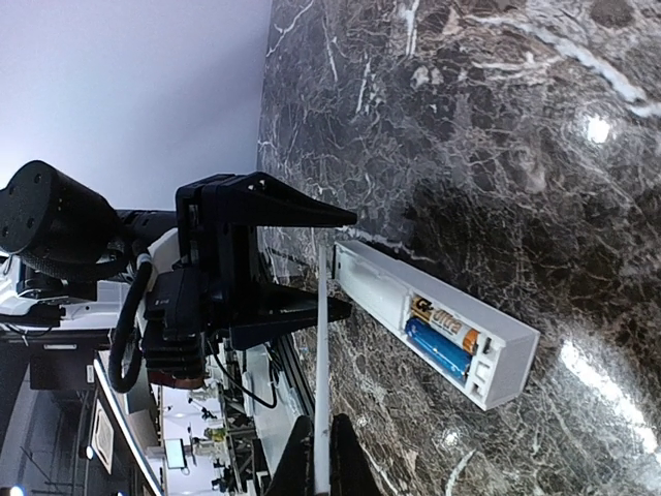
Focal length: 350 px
Q: Tell me the distance from the viewpoint to pixel (226, 293). Report lengths in centimetres.
A: 20.4 centimetres
Q: Ranking pixel (535, 197) and pixel (74, 124) by distance from the camera, which comes out farther?
A: Pixel (74, 124)
Q: How much greater is the camera distance to pixel (210, 460) than to pixel (163, 162)? Report lengths in centimetres.
A: 235.4 centimetres
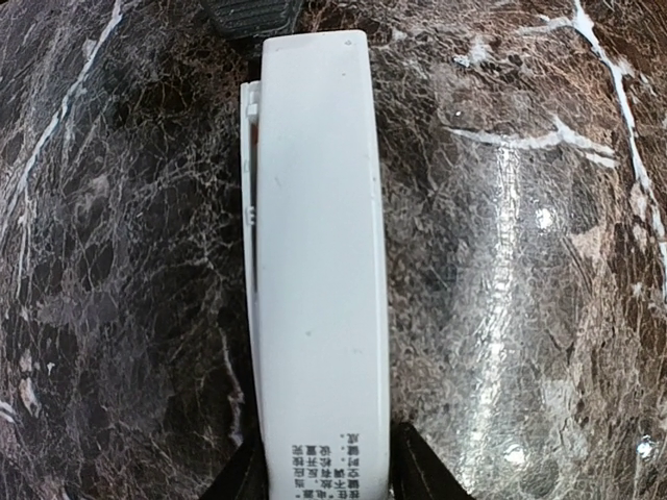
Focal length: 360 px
Q: Tell me the distance from the viewpoint to pixel (394, 342). Report lengths in centimetres.
A: 10.1 centimetres
